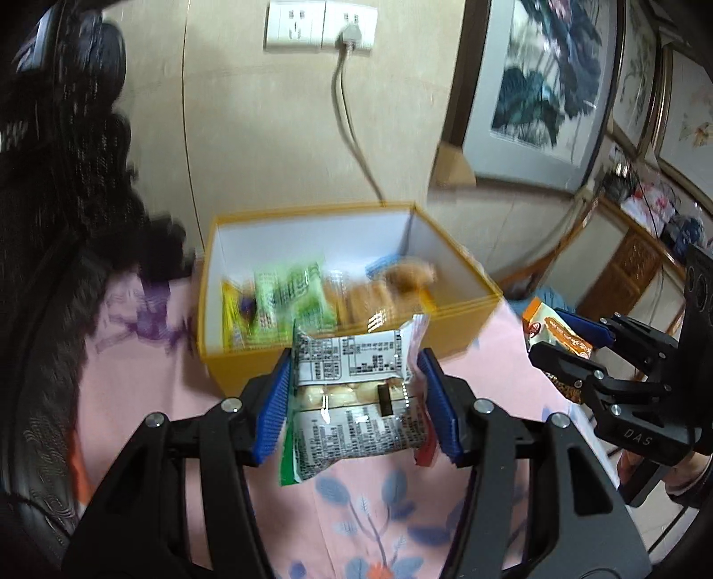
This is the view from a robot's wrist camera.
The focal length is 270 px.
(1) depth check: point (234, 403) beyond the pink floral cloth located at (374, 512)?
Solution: nope
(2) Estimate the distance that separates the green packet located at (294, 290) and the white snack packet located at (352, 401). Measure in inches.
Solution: roughly 7.7 inches
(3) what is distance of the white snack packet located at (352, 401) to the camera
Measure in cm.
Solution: roughly 9.9 centimeters
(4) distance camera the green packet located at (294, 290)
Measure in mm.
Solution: roughly 279 millimeters
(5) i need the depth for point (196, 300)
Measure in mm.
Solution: roughly 386 millimeters
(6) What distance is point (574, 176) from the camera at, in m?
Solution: roughly 0.652 meters
